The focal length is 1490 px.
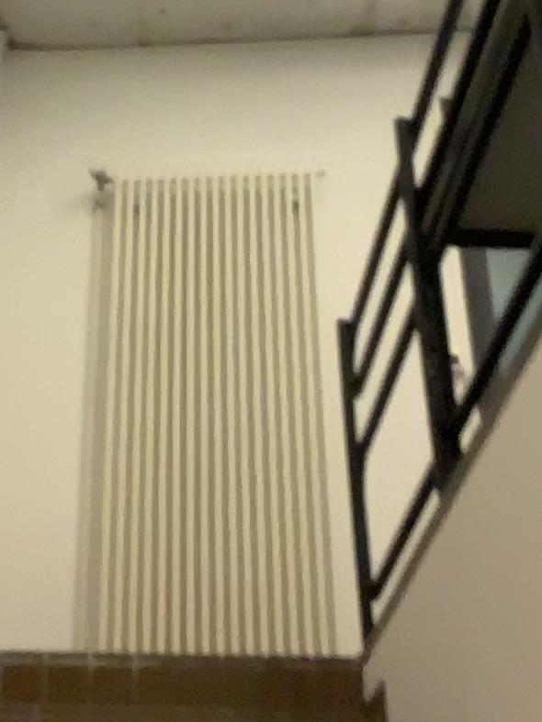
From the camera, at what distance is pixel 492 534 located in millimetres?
2479

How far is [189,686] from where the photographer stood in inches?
145

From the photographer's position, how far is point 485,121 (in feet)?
9.08

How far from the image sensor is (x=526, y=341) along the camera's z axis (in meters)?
2.41

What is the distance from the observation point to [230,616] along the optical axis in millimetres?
4765
